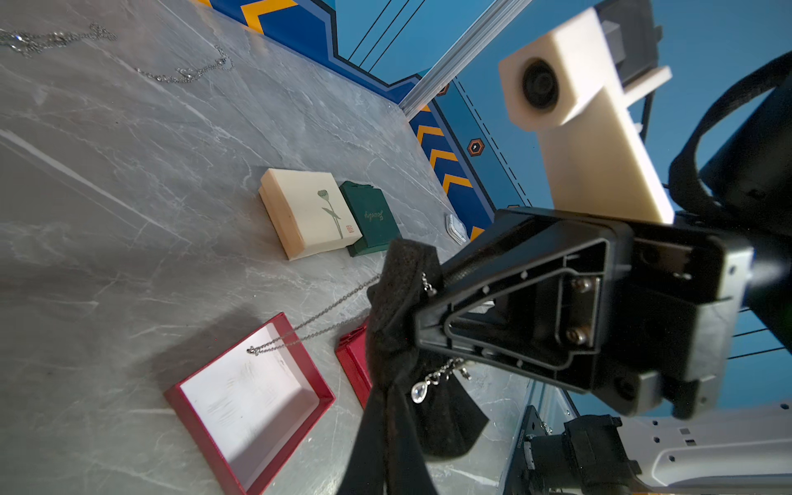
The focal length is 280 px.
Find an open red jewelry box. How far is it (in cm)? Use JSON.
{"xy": [201, 428], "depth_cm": 16.8}
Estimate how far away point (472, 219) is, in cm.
77.2
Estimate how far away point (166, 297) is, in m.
0.20
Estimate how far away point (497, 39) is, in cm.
70.2
